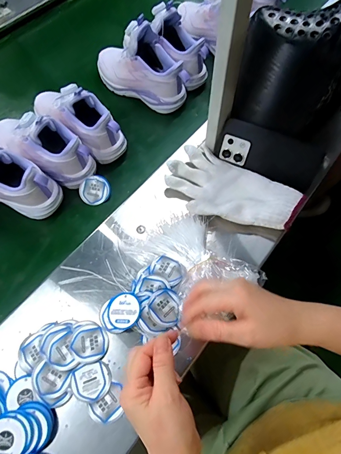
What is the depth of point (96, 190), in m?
0.546
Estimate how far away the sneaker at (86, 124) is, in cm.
56.9
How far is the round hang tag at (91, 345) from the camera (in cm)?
41.2
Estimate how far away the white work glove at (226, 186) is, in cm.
50.0
